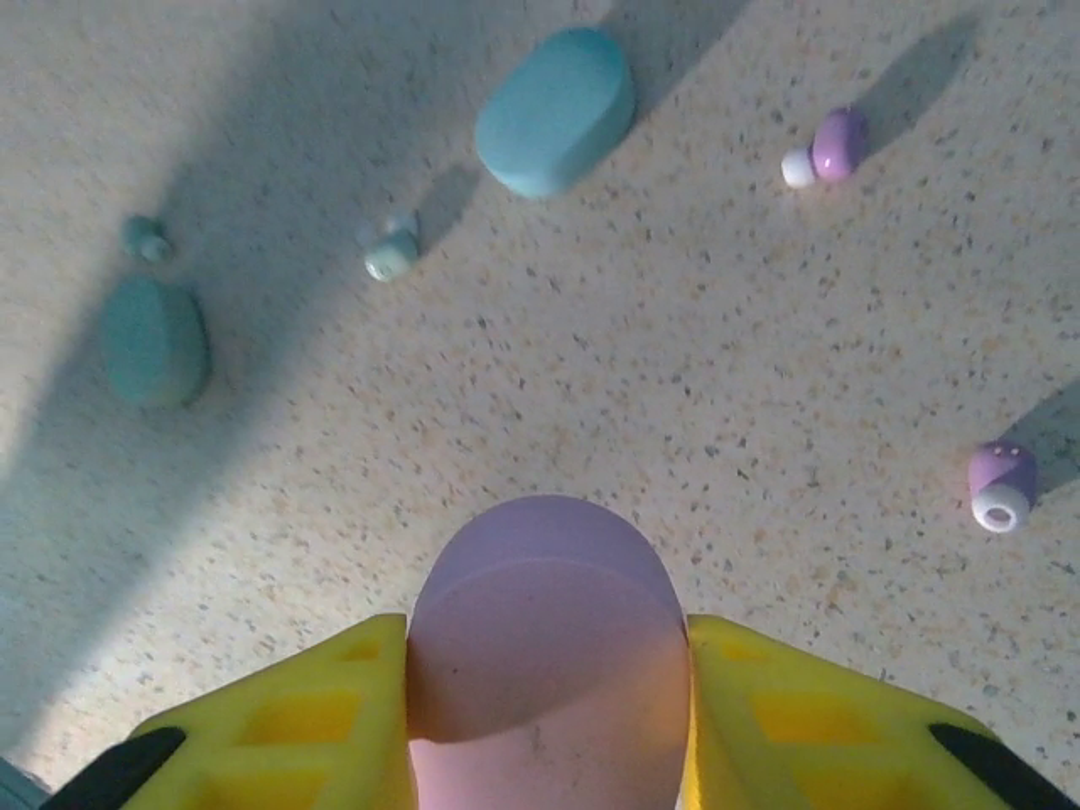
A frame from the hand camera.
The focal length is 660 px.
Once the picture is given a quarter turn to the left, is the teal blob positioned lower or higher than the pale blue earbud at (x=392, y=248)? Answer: lower
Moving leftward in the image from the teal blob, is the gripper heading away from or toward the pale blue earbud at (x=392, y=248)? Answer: away from
